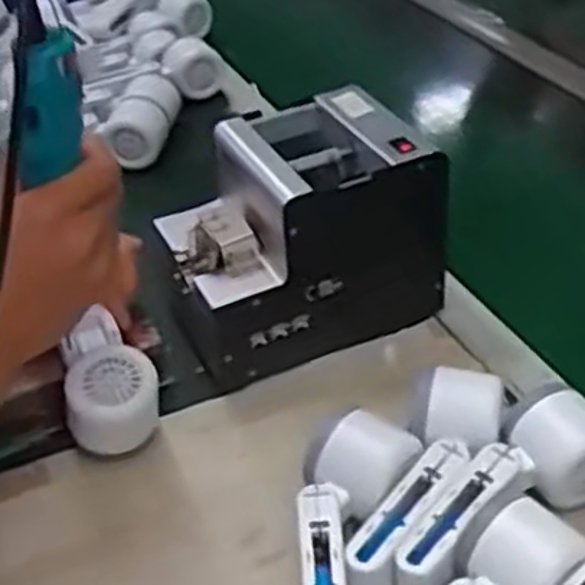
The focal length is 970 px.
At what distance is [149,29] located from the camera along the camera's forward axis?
3.318ft

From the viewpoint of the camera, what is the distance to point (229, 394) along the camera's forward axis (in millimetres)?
667

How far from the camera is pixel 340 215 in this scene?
2.076 feet

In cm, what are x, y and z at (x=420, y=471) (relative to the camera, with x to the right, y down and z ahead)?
(7.3, 10.3, 56.2)

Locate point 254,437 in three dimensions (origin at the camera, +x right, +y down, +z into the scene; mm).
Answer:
(-25, 93, 634)

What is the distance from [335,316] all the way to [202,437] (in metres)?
0.12

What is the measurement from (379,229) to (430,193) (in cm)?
4.2

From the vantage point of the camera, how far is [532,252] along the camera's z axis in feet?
4.35

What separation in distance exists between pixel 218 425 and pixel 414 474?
14.7 centimetres

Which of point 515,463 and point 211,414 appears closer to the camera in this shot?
point 515,463

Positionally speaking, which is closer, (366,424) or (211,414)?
(366,424)

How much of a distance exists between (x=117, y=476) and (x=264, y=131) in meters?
0.26

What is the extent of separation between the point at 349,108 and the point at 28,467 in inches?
13.00

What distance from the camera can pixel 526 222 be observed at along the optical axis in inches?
52.17

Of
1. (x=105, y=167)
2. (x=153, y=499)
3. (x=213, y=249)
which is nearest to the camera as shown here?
(x=105, y=167)

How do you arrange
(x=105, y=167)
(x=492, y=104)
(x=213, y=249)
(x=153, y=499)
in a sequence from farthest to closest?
(x=492, y=104) > (x=213, y=249) > (x=153, y=499) > (x=105, y=167)

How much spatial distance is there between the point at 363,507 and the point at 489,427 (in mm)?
93

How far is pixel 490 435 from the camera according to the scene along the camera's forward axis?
1.925 ft

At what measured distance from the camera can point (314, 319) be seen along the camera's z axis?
670 mm

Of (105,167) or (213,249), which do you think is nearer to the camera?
(105,167)

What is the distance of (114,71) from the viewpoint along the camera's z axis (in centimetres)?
95.2

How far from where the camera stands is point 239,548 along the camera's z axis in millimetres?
562

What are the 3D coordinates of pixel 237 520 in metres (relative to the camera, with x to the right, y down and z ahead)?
(-0.032, 0.133, 0.575)
